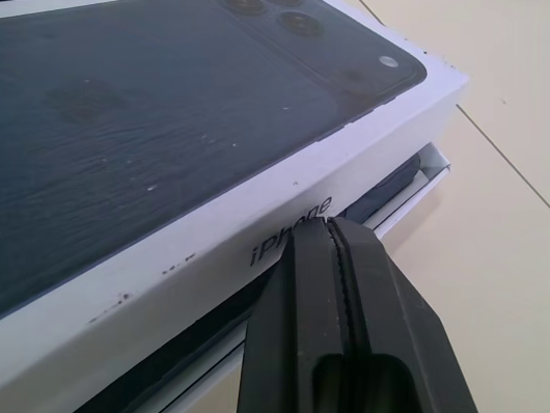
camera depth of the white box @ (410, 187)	6.3 in.
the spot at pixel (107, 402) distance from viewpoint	3.4 in.
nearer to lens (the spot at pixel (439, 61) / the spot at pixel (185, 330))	The spot at pixel (185, 330).
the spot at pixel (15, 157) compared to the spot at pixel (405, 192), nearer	The spot at pixel (15, 157).
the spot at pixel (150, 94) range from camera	3.9 in.
